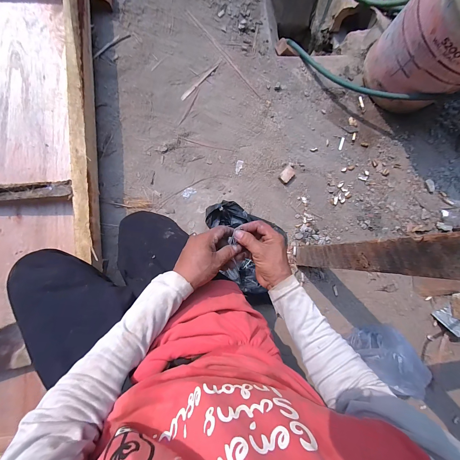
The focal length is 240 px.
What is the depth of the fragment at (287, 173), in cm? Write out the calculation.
Edge pixels: (293, 168), (281, 181)
Actual size: about 5.8 cm
Apparent size = sqrt((293 - 281)^2 + (181 - 168)^2) = 18 px
Distance = focal length * actual size / apparent size = 240 * 5.8 / 18 = 77.3 cm
